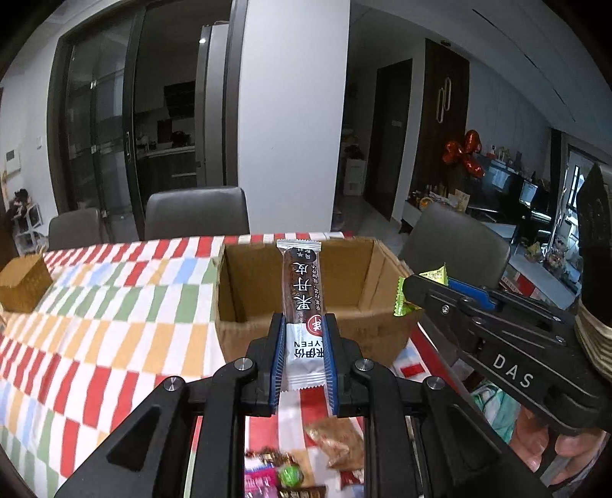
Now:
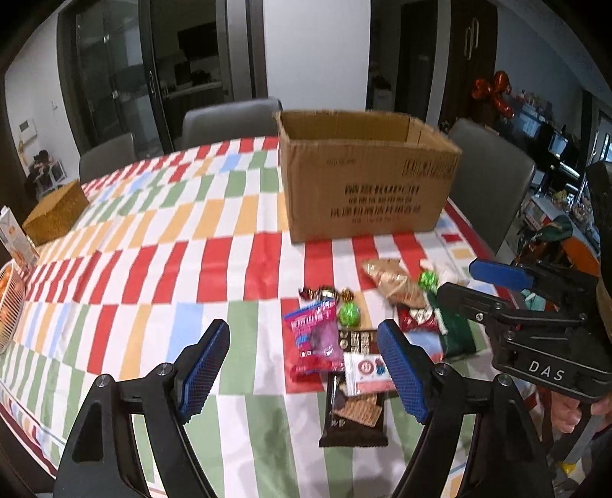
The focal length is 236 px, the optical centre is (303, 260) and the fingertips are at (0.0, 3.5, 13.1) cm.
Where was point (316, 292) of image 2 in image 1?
[259, 454]
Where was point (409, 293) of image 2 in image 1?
[351, 459]
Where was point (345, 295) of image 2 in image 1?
[287, 459]
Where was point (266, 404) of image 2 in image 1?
out of view
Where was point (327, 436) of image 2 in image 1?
out of view
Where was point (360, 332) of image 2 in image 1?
[300, 491]
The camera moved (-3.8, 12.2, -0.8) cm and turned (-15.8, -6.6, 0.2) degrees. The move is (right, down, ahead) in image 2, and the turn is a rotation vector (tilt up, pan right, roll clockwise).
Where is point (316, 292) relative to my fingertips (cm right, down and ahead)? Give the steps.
In image 1: (259, 454)
Lens distortion: too large to triangulate
Depth: about 26.2 cm
Right of the camera = (x - centre x) * depth / focal length = (316 - 303) * 26.2 / 236 = 1.4 cm
Down from the camera = (y - centre y) * depth / focal length = (292 - 260) * 26.2 / 236 = 3.6 cm
Offset = (right, down, depth) - fingertips = (1.4, 3.6, 26.2) - (0.0, 3.5, 13.1) = (1.4, 0.1, 13.1) cm
Between the fingers? no
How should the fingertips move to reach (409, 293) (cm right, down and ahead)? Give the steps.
In image 1: (351, 459)
Lens distortion: too large to triangulate
Depth: about 23.7 cm
Right of the camera: about 11.5 cm
Down from the camera: about 3.5 cm
Offset = (right, down, depth) - fingertips = (11.5, 3.5, 23.7) - (0.0, 3.5, 13.1) = (11.5, 0.0, 10.6) cm
Between the fingers? no
